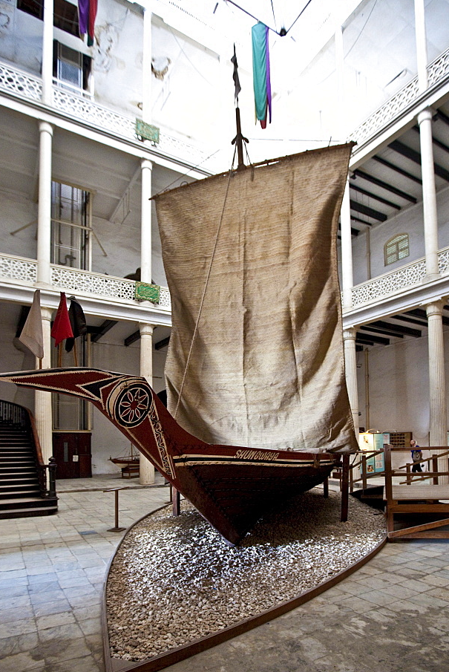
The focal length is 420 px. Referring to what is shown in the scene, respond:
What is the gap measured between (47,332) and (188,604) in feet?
27.5

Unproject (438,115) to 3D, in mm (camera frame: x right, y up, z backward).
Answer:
(5634, 5789, -11120)

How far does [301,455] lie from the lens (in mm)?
4718

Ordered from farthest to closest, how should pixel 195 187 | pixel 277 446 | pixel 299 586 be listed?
1. pixel 195 187
2. pixel 277 446
3. pixel 299 586

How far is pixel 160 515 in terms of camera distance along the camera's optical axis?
6.36 meters

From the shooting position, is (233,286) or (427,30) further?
(427,30)

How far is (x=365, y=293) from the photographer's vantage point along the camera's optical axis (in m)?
11.9

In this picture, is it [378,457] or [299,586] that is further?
[378,457]

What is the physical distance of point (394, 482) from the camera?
10.9 m

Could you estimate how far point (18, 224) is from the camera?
1356cm

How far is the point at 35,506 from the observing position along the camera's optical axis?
7317 mm

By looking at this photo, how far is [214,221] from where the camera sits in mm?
6830

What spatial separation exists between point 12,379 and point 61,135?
10453mm

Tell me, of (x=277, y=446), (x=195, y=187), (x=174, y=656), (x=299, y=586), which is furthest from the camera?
(x=195, y=187)

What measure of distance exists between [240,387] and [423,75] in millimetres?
9524

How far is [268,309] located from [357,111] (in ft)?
37.7

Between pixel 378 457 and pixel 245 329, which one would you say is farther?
pixel 378 457

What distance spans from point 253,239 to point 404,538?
4.49 metres

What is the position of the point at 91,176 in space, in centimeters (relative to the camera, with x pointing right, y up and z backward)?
(-407, 489, -1303)

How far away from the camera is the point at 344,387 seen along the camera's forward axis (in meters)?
5.47

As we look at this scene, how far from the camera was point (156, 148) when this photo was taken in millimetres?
12404

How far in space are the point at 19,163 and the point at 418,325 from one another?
43.2ft

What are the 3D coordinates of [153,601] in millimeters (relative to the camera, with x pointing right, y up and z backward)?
(-528, -1970, -3147)
